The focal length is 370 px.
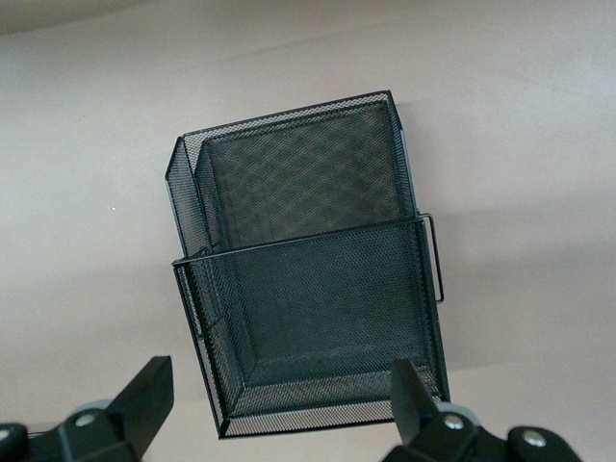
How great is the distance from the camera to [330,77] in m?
0.471

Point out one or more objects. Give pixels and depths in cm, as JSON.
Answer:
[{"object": "basket", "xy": [278, 404], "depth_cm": 42.5}]

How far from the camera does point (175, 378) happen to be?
56.4 cm

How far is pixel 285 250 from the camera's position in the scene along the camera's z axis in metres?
0.510

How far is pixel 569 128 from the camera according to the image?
0.452 metres

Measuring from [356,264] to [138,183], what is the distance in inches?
12.75

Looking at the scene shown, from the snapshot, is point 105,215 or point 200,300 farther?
point 105,215

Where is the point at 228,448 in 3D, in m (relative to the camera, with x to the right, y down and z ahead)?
(-0.127, 0.336, 0.575)

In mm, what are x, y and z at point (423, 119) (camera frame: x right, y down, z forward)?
(143, -142, 468)

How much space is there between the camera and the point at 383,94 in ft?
1.349

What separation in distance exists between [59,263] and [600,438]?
814mm

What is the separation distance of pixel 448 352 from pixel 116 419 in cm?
48.5

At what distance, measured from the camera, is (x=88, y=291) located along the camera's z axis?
1.821 feet

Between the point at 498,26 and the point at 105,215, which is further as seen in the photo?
the point at 105,215

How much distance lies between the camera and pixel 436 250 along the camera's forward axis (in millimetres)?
484

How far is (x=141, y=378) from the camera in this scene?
129 millimetres

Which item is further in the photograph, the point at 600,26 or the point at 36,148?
the point at 36,148

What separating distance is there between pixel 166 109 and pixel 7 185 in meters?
0.273
